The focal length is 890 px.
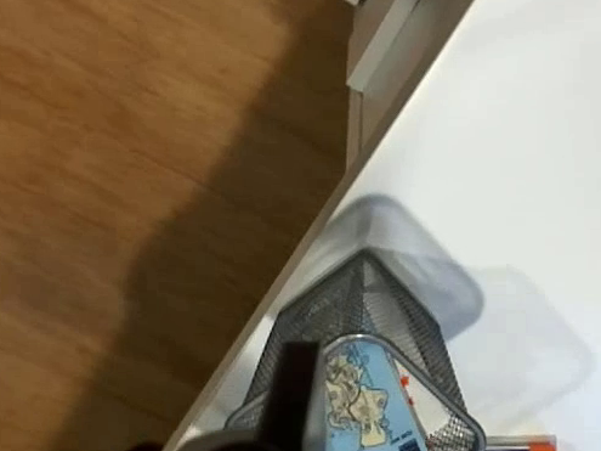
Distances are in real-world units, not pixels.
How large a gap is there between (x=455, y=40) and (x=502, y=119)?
1.88 inches

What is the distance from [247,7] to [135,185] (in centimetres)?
31.3

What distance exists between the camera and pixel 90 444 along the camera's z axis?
1559mm

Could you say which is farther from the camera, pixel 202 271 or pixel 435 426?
pixel 202 271

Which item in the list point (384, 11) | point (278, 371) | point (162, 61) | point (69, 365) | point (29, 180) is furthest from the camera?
point (69, 365)

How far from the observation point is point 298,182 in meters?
1.308

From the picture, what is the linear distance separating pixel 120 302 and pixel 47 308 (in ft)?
0.382

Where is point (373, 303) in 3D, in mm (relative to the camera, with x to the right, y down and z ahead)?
(36, 39, 439)

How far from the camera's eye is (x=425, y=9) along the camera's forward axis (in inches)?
24.27

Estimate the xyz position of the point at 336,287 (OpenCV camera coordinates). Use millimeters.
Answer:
(20, 34, 479)

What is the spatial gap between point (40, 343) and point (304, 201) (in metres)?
0.503

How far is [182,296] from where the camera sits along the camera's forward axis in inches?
55.60

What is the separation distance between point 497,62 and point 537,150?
5.2 centimetres

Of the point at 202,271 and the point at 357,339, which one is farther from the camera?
the point at 202,271

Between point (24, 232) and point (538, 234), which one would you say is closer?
point (538, 234)

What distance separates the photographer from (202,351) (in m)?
1.455

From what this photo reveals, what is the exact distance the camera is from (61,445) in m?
1.564

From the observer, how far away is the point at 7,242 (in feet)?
4.584

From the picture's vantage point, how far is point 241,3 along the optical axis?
47.34 inches

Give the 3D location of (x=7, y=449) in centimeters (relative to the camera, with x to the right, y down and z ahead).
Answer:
(-49.8, 38.6, 157.6)

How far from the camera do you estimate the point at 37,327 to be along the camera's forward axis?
146.3 cm

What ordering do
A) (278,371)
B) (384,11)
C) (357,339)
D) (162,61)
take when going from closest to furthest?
(278,371)
(357,339)
(384,11)
(162,61)
